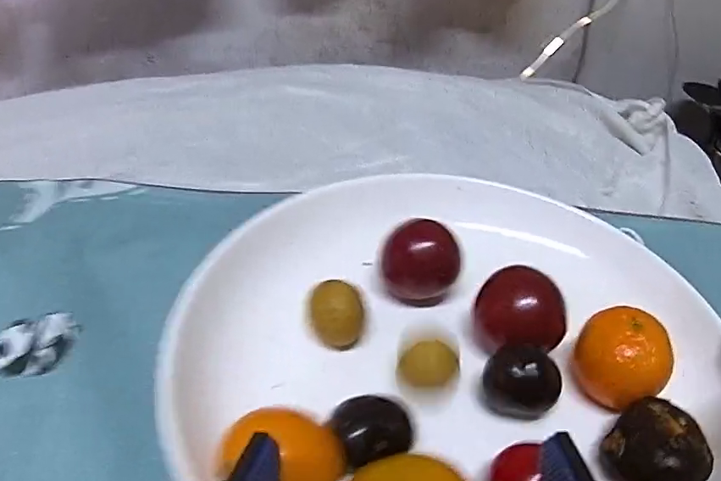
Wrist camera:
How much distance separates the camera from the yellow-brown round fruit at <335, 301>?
8.4 in

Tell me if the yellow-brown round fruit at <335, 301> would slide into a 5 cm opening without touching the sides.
Yes

